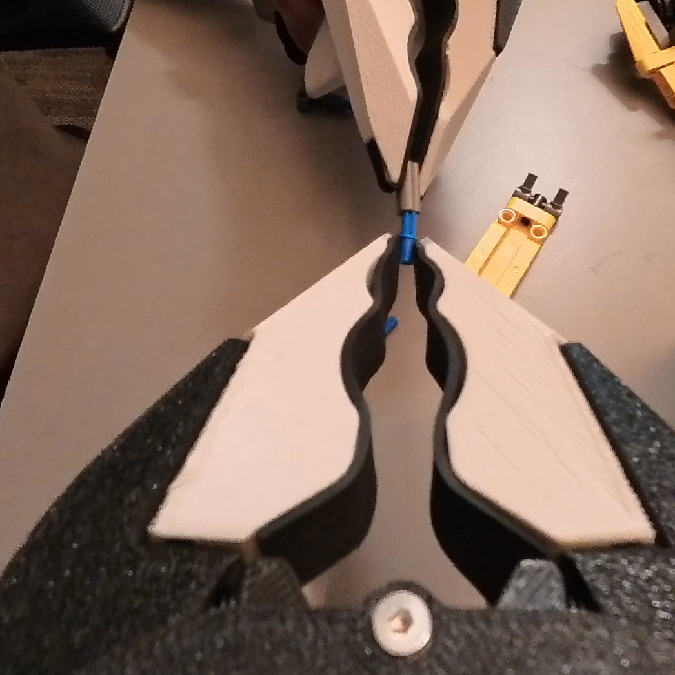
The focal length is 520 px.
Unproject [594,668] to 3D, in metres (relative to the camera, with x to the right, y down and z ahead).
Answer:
(0.025, 0.031, 0.049)

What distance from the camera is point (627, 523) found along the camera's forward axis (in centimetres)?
6.3

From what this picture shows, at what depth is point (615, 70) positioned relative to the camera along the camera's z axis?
0.263 meters

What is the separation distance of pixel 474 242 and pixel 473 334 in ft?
0.487

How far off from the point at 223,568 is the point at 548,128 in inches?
10.38

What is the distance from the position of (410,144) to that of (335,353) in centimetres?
8.5

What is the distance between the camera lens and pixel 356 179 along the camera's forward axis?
0.250m

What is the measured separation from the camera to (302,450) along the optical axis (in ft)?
0.256

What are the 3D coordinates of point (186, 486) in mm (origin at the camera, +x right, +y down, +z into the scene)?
(-19, 19, 76)

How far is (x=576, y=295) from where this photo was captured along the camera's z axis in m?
0.216

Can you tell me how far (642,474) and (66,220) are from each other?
259mm

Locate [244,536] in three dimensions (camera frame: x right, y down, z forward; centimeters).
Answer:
(-1.0, 2.4, 6.8)

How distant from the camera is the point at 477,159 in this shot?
9.80 inches

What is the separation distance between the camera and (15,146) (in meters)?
0.286

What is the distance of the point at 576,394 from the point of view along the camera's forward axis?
0.263 feet

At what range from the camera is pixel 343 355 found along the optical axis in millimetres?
94
